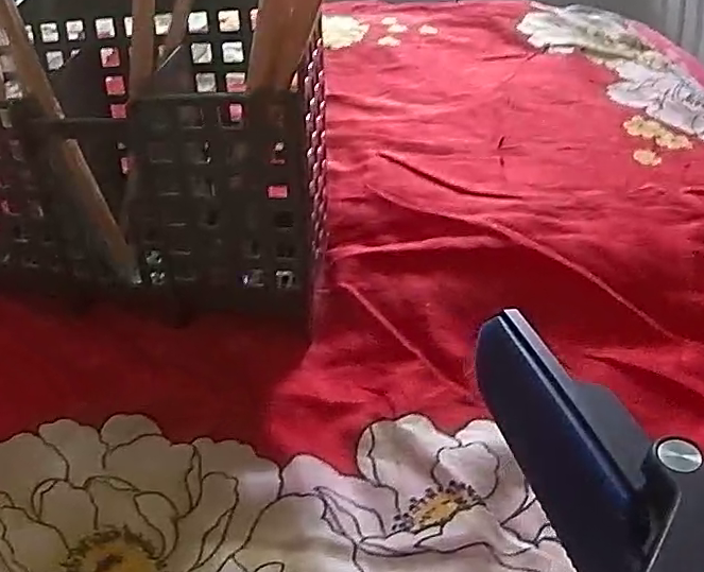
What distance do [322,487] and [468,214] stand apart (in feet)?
0.501

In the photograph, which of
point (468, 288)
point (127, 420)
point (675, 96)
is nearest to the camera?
point (127, 420)

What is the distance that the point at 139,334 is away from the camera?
10.36 inches

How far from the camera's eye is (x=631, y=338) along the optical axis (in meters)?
0.255

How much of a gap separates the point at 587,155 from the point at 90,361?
0.293 metres

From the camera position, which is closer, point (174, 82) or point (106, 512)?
point (106, 512)

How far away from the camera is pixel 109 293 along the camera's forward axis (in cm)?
27.6

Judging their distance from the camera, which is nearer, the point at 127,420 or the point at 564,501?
the point at 564,501

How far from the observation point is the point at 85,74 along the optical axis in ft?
0.869

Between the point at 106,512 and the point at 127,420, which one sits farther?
the point at 127,420

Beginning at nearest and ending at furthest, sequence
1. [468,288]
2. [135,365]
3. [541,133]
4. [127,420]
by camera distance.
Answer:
[127,420], [135,365], [468,288], [541,133]

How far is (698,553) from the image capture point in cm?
6.3

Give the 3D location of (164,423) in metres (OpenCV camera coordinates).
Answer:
(-0.065, 0.052, 0.226)

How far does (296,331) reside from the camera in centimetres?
26.9

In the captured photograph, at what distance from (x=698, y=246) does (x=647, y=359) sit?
0.070 metres

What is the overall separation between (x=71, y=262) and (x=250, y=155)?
0.342 feet

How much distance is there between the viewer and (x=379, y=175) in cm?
35.1

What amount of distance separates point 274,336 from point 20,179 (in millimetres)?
124

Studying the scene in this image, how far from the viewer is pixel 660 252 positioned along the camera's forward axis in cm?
27.8

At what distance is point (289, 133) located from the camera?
0.707 feet

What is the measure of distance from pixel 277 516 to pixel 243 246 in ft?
0.345

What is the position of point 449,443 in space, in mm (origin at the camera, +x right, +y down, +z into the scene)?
(35, 55, 222)

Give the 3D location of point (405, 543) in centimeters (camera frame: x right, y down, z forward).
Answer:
(1.9, 8.1, 19.3)
